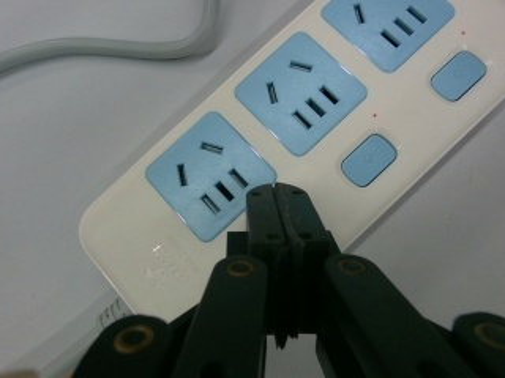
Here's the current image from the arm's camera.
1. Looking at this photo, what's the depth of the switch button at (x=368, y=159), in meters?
0.113 meters.
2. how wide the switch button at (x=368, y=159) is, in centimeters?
My estimate is 1.1 centimeters.
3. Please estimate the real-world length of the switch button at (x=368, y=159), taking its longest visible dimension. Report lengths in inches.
Maybe 0.7 inches.
